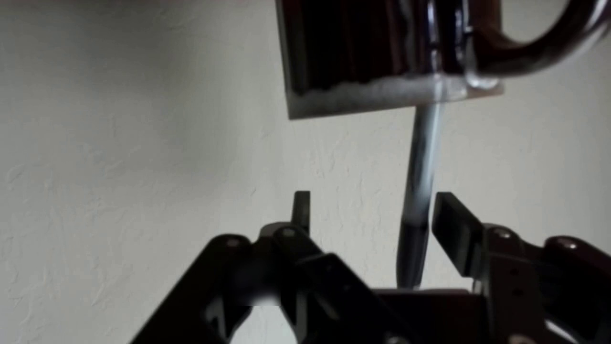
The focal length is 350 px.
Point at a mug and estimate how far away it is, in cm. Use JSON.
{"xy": [380, 54], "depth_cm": 9.5}
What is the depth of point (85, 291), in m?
0.251
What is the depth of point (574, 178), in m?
0.373
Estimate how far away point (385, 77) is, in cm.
9.6
